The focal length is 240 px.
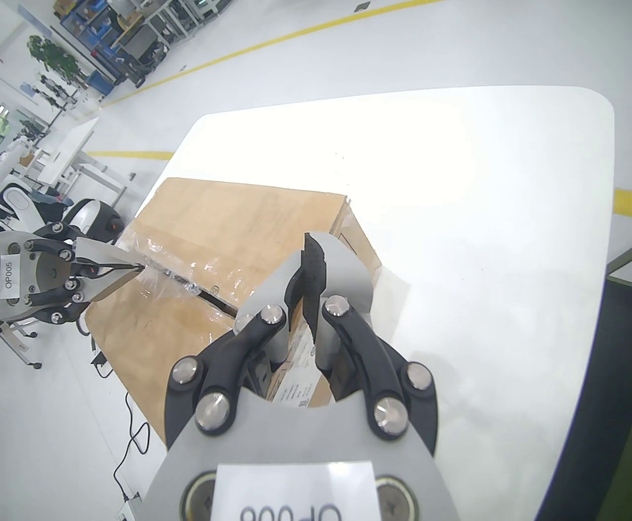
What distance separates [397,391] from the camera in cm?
6.2

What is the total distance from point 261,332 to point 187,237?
21.5 centimetres

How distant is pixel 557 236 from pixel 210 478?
1.188 feet

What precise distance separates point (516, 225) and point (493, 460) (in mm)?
248

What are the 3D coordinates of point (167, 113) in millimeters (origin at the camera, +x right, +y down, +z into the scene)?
(-1669, -1676, 2781)

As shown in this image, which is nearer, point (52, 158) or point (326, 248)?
point (326, 248)

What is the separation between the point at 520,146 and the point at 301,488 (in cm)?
42.0

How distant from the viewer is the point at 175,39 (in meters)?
4.01

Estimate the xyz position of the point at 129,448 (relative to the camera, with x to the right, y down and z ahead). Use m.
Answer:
(-0.903, 1.019, 1.135)

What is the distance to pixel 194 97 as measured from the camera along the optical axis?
258.2 centimetres

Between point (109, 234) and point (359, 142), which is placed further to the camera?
point (109, 234)

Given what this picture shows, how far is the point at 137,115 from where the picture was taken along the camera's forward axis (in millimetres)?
3350

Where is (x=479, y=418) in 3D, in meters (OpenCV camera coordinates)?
(0.175, 0.167, 0.218)

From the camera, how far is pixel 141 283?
0.26 meters

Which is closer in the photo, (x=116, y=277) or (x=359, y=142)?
(x=116, y=277)

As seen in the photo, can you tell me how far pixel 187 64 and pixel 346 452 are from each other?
178.71 inches

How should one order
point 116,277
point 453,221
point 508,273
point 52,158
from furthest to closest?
point 52,158, point 453,221, point 508,273, point 116,277

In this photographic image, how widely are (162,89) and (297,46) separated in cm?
247.1

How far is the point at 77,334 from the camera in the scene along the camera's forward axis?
174.3cm

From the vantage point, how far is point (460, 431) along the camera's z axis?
22.1cm

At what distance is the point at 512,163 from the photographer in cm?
28.7

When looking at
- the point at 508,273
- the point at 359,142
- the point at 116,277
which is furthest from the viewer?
the point at 359,142

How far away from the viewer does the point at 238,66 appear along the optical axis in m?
2.38
